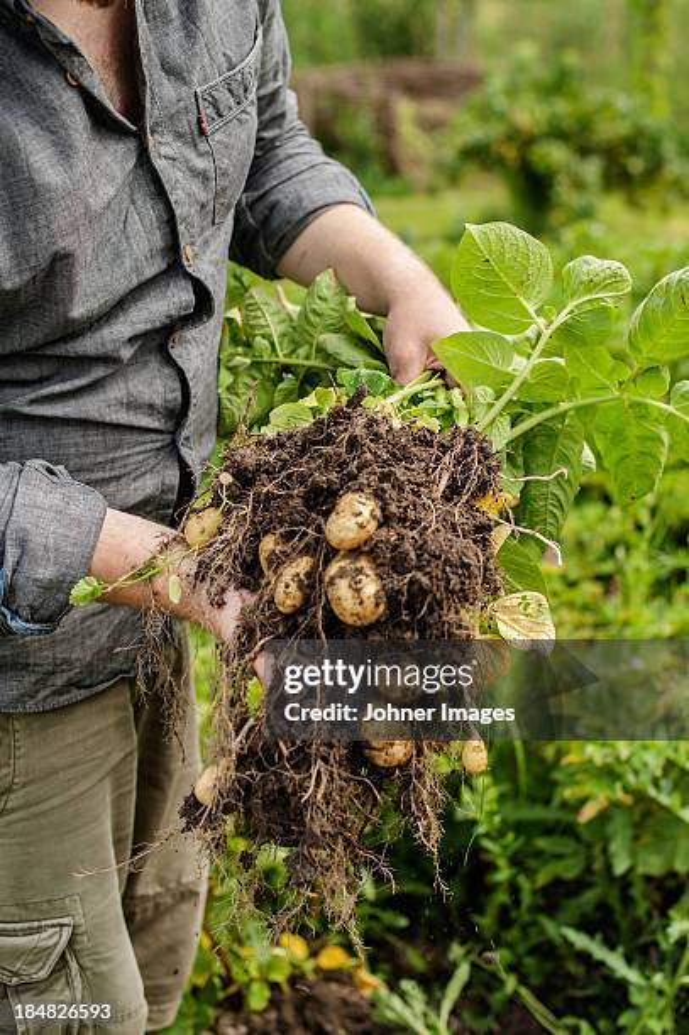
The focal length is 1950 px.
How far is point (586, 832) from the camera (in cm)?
208.8
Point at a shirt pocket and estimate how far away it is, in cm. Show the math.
Pixel: (231, 127)
Edges: (220, 222), (259, 29)
Size in pixels = sqrt((259 - 220)**2 + (222 - 29)**2) = 197 px
Real size ~ 15.4 cm
Depth = focal length * real size / size in pixels = 1950 * 15.4 / 197 = 152.4 cm
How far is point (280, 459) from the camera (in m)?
1.364
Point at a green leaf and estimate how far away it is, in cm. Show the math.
Pixel: (544, 464)
Edges: (540, 533), (561, 418)
Size in pixels = sqrt((561 - 540)**2 + (533 - 418)**2) = 117 px
Real size ~ 9.2 cm
Depth = focal length * real size / size in pixels = 1950 * 9.2 / 117 = 153.3 cm
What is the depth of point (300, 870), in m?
1.311
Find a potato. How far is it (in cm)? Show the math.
Pixel: (354, 591)
Edges: (341, 555), (368, 624)
Size in pixels = sqrt((368 - 341)**2 + (624 - 555)**2) = 74 px
Real size ~ 4.9 cm
Depth = focal length * real size / size in pixels = 1950 * 4.9 / 74 = 129.1 cm
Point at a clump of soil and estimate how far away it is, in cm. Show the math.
Pixel: (417, 609)
Edges: (285, 914), (376, 416)
Size in pixels = sqrt((376 - 285)**2 + (914 - 416)**2) = 506 px
Real size ~ 34.6 cm
Depth = focal length * real size / size in pixels = 1950 * 34.6 / 506 = 133.3 cm
